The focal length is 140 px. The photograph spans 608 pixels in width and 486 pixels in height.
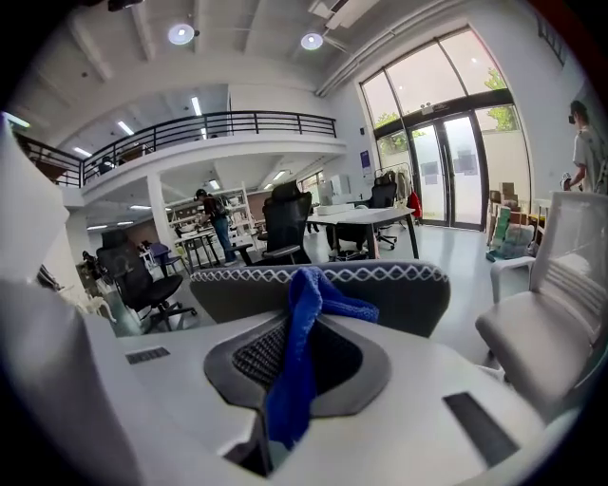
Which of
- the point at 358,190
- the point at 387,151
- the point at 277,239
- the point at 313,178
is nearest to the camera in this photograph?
the point at 277,239

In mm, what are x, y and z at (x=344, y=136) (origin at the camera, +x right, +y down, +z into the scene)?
(1255, -3290, 3850)

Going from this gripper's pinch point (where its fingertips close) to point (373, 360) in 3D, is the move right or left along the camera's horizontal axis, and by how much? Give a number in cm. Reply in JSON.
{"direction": "right", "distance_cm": 3.5}

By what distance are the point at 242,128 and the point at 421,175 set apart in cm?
456.3

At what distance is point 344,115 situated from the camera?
3.51m

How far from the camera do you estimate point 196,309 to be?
1336mm

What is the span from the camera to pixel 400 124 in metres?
2.54

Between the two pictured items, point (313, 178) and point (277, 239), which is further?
point (313, 178)

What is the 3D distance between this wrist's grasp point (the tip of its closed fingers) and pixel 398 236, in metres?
3.00

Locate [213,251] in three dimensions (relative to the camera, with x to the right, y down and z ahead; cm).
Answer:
(-189.1, 22.3, 267.3)

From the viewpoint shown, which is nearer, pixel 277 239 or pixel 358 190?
pixel 277 239

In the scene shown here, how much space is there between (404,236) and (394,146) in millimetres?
2462

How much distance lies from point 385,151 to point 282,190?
3.70 m

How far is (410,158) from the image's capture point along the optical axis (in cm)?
271.3

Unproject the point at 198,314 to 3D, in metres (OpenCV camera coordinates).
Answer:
(-1.170, 0.819, 1.255)

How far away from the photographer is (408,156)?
274.0cm

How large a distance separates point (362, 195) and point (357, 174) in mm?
657

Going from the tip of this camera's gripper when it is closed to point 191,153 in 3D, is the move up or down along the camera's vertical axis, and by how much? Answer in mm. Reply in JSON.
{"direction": "up", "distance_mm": 1975}

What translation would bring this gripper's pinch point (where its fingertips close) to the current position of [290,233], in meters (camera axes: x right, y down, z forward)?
(-0.109, -0.112, 1.038)

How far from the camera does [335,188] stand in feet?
14.86

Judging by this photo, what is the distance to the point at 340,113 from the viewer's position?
3590 mm

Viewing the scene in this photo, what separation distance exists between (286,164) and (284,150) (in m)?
1.54

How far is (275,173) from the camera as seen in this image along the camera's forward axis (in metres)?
4.99

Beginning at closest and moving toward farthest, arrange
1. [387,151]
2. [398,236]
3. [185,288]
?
[185,288], [398,236], [387,151]

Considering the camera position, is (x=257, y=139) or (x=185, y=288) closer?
(x=185, y=288)

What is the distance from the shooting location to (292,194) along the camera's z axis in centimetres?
113.9

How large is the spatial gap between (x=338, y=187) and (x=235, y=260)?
3689 mm
